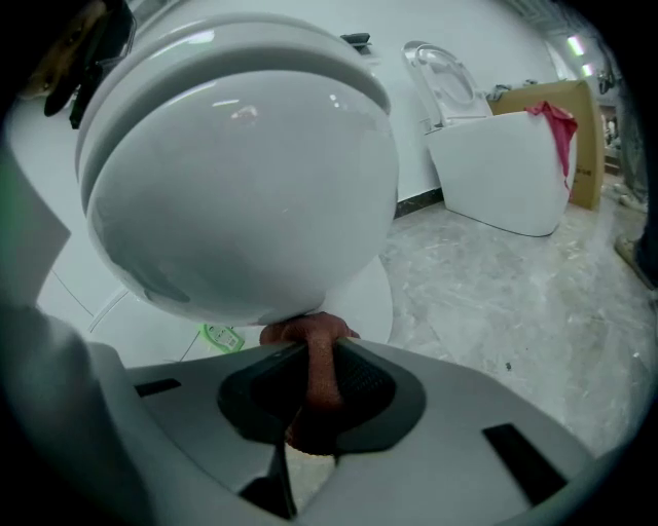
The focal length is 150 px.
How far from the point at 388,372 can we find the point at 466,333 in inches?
13.94

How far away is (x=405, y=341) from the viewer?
12.12 inches

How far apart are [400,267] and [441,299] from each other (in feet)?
0.651

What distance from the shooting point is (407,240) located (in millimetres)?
656

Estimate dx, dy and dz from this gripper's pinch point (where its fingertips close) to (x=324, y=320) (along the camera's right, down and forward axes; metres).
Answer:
(0.004, -0.009, 0.002)

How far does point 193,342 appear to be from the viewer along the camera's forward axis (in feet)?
1.971

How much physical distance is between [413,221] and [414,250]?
1.006ft

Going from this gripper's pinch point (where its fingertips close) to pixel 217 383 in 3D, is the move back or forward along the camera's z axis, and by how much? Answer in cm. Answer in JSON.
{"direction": "back", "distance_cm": 7.0}

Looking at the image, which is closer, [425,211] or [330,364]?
[330,364]

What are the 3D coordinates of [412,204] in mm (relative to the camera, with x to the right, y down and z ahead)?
(535, -350, 889)

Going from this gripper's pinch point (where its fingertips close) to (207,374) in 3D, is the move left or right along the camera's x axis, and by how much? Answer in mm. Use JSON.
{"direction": "left", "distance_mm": 37}

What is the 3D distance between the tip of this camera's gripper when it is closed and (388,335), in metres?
0.295

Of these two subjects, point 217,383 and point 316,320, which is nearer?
point 217,383

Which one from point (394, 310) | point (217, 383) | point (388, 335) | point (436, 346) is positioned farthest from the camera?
point (394, 310)

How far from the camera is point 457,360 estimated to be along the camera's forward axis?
0.726 feet

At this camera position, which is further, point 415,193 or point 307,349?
point 415,193

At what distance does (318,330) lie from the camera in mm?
100

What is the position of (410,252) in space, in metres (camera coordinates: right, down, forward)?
(0.328, -0.030, 0.579)

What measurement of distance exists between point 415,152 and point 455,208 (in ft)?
1.311

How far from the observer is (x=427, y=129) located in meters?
0.555

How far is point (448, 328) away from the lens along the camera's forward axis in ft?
0.927

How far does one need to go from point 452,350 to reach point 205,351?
87.7cm

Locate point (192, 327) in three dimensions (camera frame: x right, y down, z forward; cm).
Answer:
(-72.5, 36.0, 62.7)

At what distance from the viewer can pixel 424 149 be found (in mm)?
727

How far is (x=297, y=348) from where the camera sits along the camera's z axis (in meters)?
0.085

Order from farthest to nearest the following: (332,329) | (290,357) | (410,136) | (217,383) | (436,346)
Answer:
(410,136) > (436,346) > (332,329) > (290,357) > (217,383)

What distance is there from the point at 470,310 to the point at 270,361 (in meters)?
0.435
